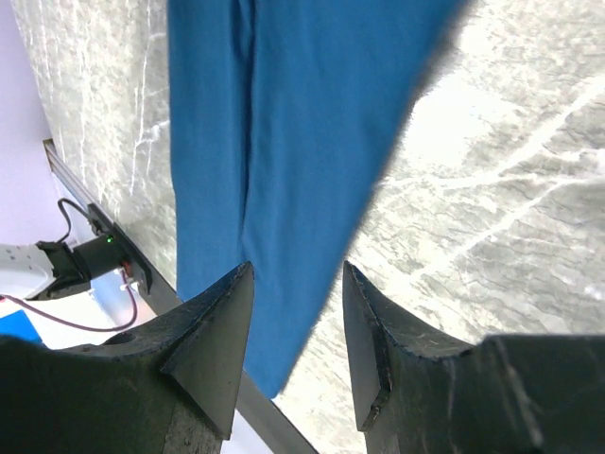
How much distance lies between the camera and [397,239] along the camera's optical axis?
227 millimetres

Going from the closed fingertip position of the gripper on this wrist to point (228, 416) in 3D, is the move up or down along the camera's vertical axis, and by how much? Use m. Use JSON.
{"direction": "down", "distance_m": 0.037}

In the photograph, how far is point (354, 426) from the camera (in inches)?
13.91

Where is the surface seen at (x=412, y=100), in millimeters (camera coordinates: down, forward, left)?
(-62, 184, -51)

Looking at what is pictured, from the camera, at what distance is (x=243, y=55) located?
0.245 meters

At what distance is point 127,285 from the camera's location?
70.8 centimetres

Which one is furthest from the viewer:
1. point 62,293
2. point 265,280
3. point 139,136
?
point 62,293

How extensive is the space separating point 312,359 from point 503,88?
287 millimetres

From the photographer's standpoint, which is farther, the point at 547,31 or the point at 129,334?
the point at 547,31

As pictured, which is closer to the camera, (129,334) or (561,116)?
(129,334)

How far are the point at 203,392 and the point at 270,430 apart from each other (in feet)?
1.620

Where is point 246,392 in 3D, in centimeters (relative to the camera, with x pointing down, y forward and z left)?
(23.4, 51.6, 8.9)

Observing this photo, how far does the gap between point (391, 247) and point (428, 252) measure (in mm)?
25

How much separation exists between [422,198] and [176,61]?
23.0 centimetres

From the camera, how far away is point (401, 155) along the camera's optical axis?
201mm

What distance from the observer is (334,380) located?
0.345m

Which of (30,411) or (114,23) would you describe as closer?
(30,411)

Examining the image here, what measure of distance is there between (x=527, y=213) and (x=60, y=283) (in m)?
0.622

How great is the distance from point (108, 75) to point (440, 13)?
0.389 meters

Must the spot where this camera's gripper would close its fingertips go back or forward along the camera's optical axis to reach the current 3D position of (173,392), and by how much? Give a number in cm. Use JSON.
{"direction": "back", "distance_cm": 8.4}

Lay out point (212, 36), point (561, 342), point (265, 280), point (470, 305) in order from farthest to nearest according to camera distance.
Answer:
1. point (265, 280)
2. point (212, 36)
3. point (470, 305)
4. point (561, 342)

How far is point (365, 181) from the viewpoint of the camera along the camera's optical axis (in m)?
0.219

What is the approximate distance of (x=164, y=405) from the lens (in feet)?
0.203

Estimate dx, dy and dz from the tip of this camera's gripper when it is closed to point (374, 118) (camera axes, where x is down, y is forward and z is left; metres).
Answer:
(-0.074, 0.045, -0.039)

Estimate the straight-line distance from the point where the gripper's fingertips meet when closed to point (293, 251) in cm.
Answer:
14.4

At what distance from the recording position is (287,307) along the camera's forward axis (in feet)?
1.112

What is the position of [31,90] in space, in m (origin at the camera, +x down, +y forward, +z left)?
(-0.244, 0.666, 0.505)
